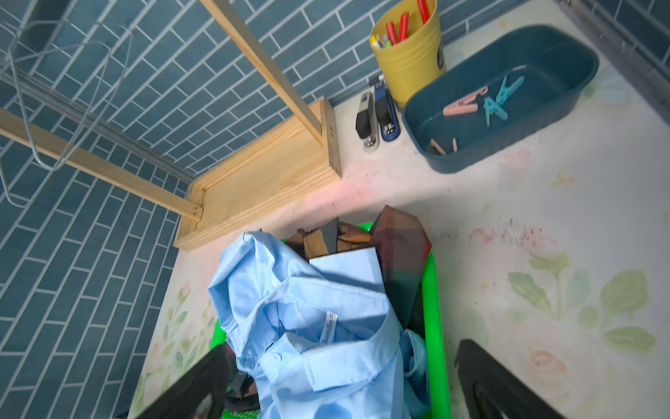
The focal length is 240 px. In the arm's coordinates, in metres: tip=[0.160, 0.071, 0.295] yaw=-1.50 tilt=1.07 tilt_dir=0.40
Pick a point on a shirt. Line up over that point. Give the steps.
Shirt: at (315, 332)
Going straight down, the gripper lands at: (435, 358)
Gap right in the picture ≈ -0.139 m
Gap up in the picture ≈ 0.027 m
Picture right, in the arm's axes = (cos(yaw), sin(yaw)) = (cos(-1.50), sin(-1.50)) = (0.071, -0.997)
Picture up, in the arm's axes = (-sin(yaw), cos(yaw)) = (0.997, 0.071)
Move = gap right · picture right + gap up · picture up = -0.139 · (0.071, -0.997) + 0.027 · (0.997, 0.071) = (0.017, 0.141) m
Target = tip + move = (0.160, 0.071) + (0.017, 0.141) = (0.177, 0.212) m
Distance to move = √(0.017² + 0.141²) = 0.142 m
Lined up to begin with (within 0.02 m)? 0.142 ≥ 0.02, so no
